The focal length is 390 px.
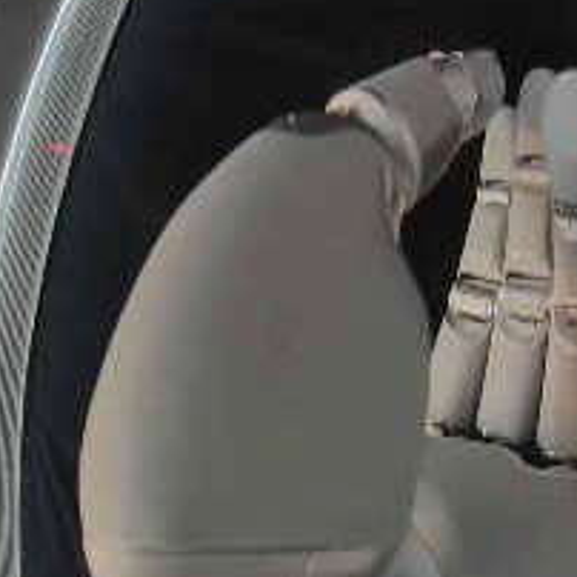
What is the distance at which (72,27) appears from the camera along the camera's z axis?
120.5 cm

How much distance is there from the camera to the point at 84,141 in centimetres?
127.8

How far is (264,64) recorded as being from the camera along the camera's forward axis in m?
0.807

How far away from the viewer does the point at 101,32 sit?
1.254 metres

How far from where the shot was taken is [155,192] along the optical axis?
978 mm

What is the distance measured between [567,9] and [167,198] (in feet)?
2.968

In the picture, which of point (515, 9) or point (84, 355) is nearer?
point (515, 9)

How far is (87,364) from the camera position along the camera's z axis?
1104 millimetres

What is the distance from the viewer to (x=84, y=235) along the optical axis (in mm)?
1179

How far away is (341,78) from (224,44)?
0.378 meters

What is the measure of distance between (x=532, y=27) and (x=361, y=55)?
12.44 inches

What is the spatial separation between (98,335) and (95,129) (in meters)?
0.553

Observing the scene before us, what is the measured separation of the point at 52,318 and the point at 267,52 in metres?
1.019

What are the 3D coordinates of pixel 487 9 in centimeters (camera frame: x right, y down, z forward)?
(31.6, -37.2, 51.6)

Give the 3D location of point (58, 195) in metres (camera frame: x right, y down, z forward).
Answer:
(-0.834, -0.228, 1.295)

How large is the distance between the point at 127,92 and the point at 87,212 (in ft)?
1.053

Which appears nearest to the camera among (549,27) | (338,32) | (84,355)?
(549,27)

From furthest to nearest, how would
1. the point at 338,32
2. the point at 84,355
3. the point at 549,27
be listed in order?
1. the point at 84,355
2. the point at 338,32
3. the point at 549,27

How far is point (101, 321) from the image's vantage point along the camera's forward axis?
1073 mm

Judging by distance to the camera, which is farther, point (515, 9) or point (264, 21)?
point (264, 21)

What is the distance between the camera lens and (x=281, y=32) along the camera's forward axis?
2.593 ft

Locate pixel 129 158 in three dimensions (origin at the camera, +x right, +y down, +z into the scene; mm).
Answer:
(-463, -276, 1070)
